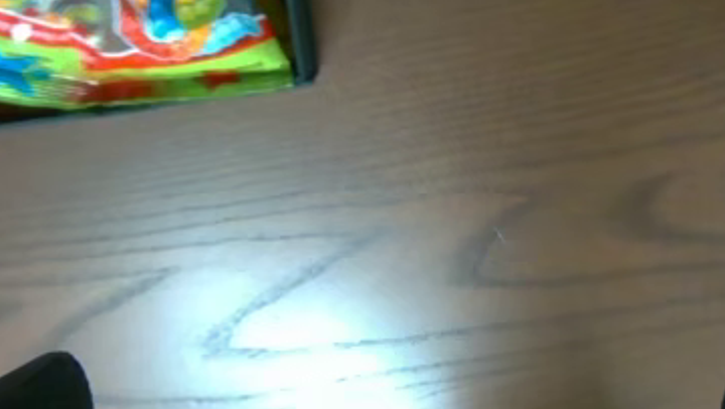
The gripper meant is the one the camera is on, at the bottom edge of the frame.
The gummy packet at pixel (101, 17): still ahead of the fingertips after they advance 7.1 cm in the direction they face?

Yes.

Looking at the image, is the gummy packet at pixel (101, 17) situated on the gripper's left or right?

Left.

